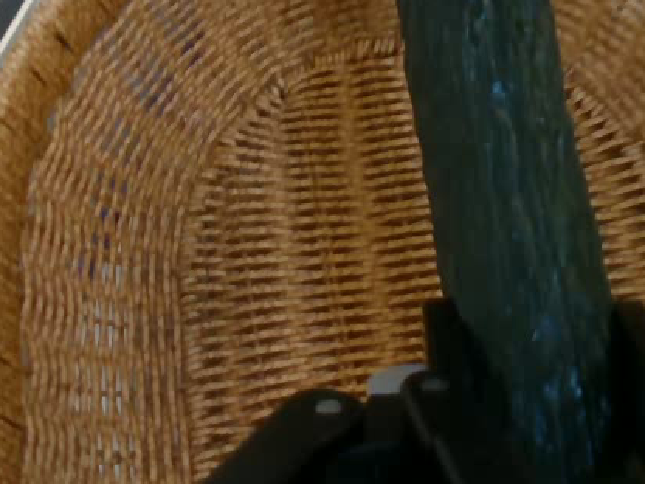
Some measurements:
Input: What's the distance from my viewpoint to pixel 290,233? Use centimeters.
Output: 33.8
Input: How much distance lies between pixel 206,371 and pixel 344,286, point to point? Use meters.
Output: 0.055
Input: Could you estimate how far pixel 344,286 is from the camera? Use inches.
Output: 12.9
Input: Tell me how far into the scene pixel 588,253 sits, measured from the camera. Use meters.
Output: 0.161
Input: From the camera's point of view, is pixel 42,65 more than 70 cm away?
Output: No
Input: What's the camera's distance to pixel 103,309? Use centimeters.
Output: 31.5
